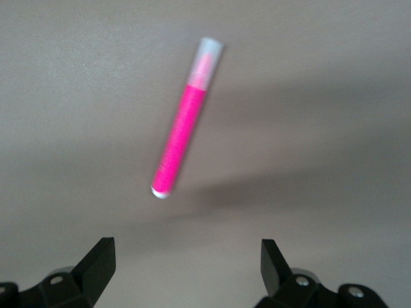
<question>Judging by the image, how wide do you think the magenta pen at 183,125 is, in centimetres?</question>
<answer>1.8</answer>
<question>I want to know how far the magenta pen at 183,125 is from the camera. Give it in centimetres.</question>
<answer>20.1</answer>
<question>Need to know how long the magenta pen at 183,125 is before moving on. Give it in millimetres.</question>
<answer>139</answer>
